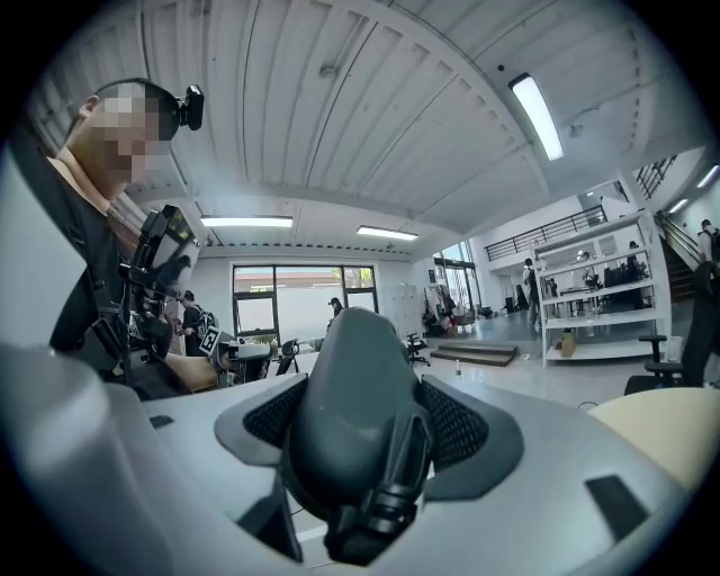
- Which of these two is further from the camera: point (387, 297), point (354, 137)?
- Point (387, 297).
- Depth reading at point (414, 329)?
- 4.34 m.
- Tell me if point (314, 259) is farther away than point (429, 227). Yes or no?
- Yes.
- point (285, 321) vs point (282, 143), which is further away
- Point (285, 321).
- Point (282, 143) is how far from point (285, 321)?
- 3.35 m.
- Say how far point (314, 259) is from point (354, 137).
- 2.97 m.
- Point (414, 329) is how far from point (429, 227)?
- 2.54 m.
